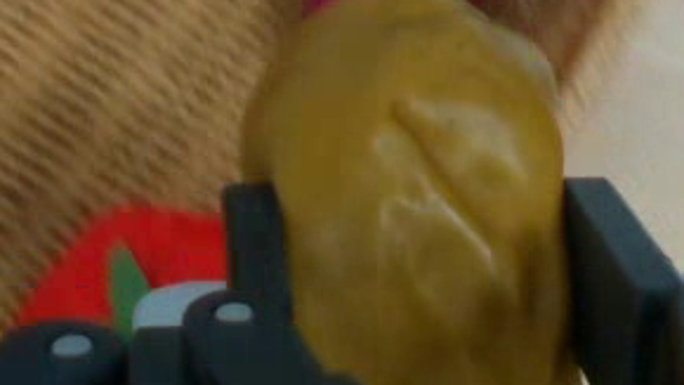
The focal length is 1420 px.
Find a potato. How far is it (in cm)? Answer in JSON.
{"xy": [428, 218], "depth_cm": 17.7}
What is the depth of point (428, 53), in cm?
19.1
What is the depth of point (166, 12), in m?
0.433
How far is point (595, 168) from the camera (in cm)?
41.5
